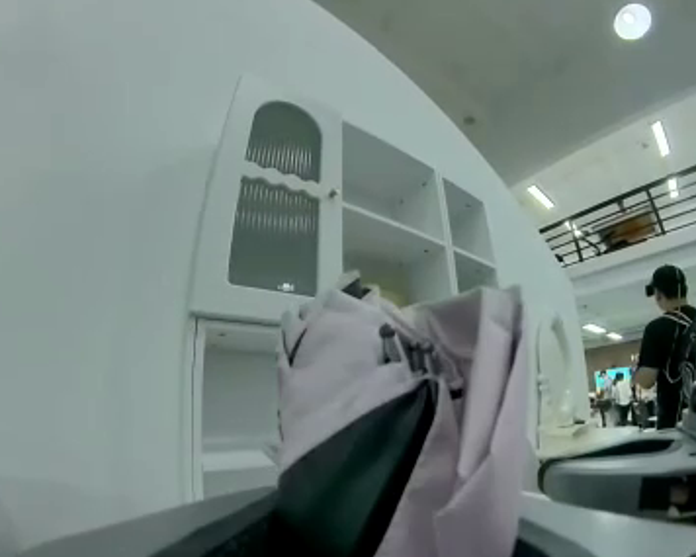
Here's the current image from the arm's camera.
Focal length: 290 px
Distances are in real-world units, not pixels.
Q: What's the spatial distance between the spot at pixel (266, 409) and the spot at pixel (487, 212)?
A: approximately 1093 millimeters
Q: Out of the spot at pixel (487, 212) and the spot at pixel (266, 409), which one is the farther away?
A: the spot at pixel (487, 212)
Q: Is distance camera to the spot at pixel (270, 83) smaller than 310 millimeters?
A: no
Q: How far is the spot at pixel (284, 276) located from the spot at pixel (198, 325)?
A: approximately 183 millimeters
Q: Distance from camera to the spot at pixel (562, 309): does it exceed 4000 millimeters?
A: no
